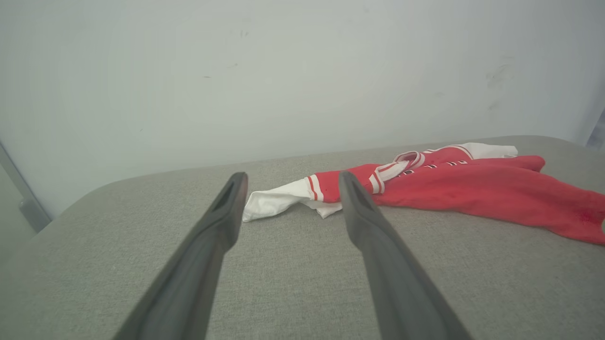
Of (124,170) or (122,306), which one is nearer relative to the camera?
(122,306)

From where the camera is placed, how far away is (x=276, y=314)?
20.2 centimetres

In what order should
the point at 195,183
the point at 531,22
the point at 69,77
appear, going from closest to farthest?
the point at 195,183 → the point at 69,77 → the point at 531,22

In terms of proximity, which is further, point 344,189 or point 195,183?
point 195,183

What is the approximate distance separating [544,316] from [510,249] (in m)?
0.07

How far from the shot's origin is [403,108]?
681mm

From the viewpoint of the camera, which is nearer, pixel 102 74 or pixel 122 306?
pixel 122 306

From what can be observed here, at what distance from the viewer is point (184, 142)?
643 mm

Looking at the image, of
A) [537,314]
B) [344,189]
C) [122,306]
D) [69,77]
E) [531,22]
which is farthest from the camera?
[531,22]

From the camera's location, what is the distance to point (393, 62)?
2.037 ft

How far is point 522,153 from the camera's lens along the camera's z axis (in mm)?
441

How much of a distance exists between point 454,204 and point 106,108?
77.6cm

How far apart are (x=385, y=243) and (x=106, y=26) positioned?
0.72 m

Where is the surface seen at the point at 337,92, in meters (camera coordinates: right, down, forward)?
(0.099, -0.193, 0.636)

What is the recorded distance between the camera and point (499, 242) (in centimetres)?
25.2

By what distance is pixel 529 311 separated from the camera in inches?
7.45

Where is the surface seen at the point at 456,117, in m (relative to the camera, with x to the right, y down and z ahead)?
(0.487, -0.142, 0.719)

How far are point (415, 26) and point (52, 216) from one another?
1204 millimetres

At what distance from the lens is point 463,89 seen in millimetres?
681

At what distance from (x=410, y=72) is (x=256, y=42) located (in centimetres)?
42.0

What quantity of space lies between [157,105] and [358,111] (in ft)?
1.77

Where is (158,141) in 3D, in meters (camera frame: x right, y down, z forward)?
(-0.393, -0.060, 0.632)

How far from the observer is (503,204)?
27.7cm
